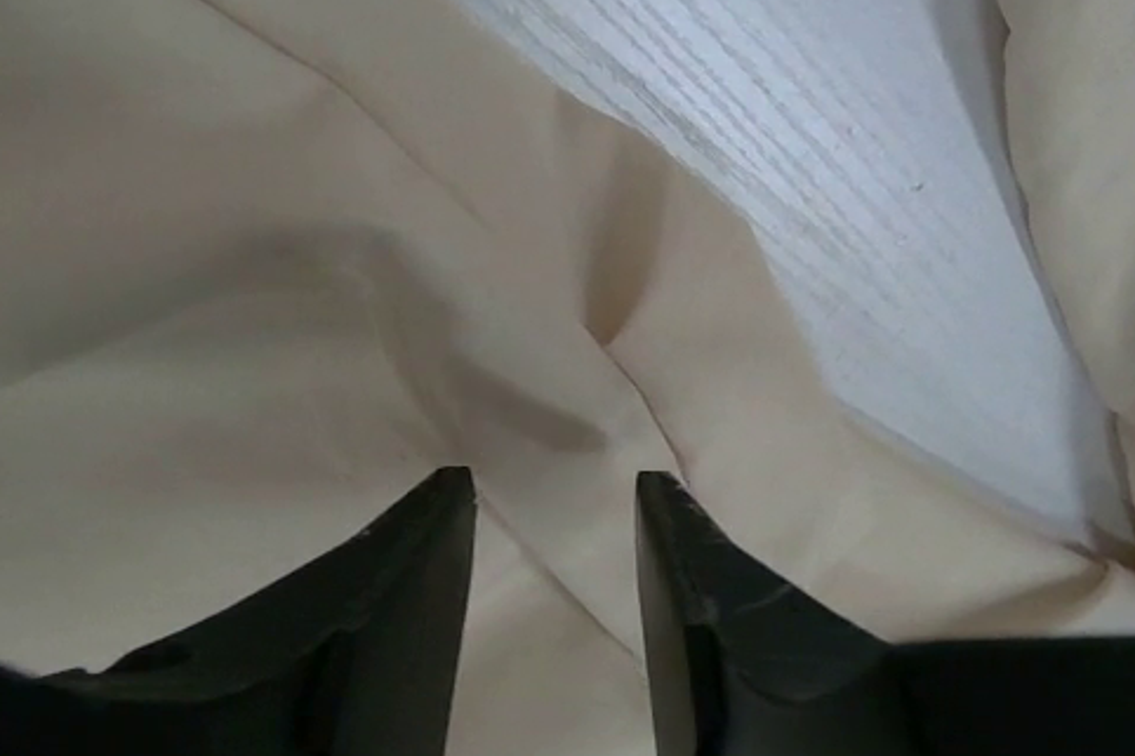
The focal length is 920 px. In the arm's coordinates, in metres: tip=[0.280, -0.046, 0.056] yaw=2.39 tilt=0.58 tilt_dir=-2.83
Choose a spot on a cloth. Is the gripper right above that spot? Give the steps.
Cloth: at (227, 246)
Going straight down, the gripper lands at: (526, 423)
Gap right in the image ~ -0.049 m
Gap up in the image ~ 0.033 m
Image right, in the arm's axes = (cos(yaw), sin(yaw)) = (cos(2.39), sin(2.39)) = (-0.731, 0.683)
Image up, in the arm's axes = (-sin(yaw), cos(yaw)) = (-0.683, -0.731)
Move = gap right * image right + gap up * image up = -0.049 * (-0.731, 0.683) + 0.033 * (-0.683, -0.731) = (0.013, -0.058) m
Goal = tip + move = (0.280, -0.046) + (0.013, -0.058) = (0.293, -0.104) m
Distance to move = sqrt(0.013**2 + (-0.058)**2) = 0.059 m
Lined up (within 0.02 m)? 0.059 >= 0.02, so no
